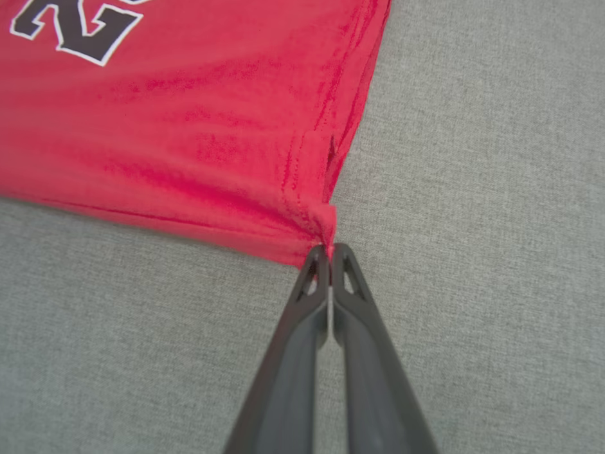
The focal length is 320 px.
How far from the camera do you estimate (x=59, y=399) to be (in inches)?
5.55

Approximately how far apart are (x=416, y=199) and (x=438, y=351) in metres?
0.073

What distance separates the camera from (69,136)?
0.513 feet

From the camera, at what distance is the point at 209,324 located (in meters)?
0.145

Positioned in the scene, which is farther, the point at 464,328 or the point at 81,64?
the point at 81,64

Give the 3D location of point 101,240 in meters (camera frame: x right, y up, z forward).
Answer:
(-0.095, -0.007, 0.153)

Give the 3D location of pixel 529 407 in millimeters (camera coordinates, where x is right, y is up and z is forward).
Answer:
(101, -81, 133)

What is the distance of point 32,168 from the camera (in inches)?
6.05

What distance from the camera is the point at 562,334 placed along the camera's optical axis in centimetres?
14.2

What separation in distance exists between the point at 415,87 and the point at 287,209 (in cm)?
10.8

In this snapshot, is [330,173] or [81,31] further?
[81,31]

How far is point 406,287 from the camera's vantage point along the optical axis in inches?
5.80

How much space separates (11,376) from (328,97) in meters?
0.200

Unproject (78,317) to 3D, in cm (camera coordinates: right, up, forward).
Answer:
(-10.1, -4.1, 14.7)

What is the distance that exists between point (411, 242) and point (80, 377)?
16.3 cm

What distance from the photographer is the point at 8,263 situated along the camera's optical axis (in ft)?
0.498

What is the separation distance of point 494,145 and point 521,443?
146 millimetres

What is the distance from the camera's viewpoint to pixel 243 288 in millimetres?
148

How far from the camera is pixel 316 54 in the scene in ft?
0.570

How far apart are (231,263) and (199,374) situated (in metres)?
0.050

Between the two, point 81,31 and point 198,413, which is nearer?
point 198,413
